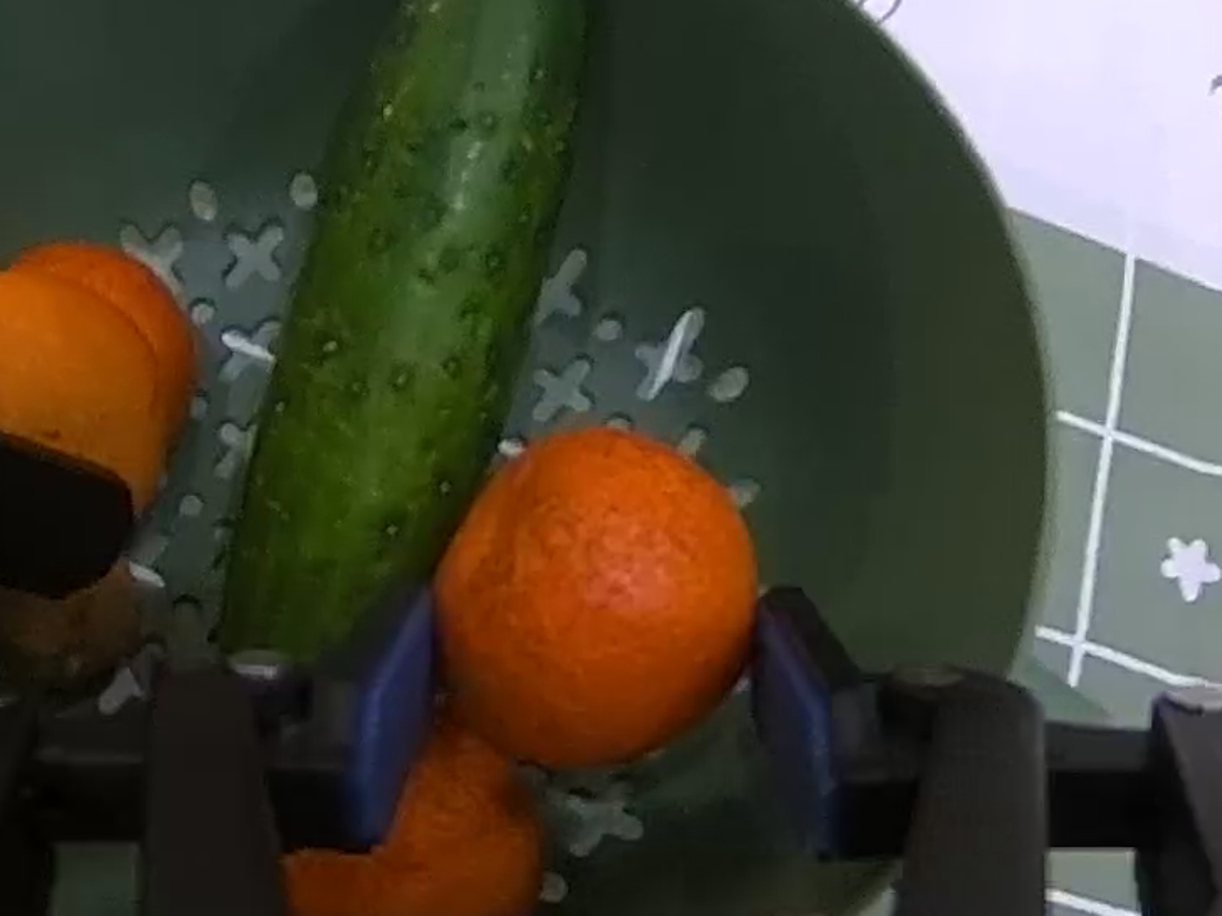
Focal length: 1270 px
If the image were flipped so that left becomes right, which side of the cucumber would the small orange fruit near (599, 568) be on, right or left?
Answer: Left
If the cucumber slid sideways at a constant speed, which way, right or left, would get it out of the photo sooner?
Answer: Left
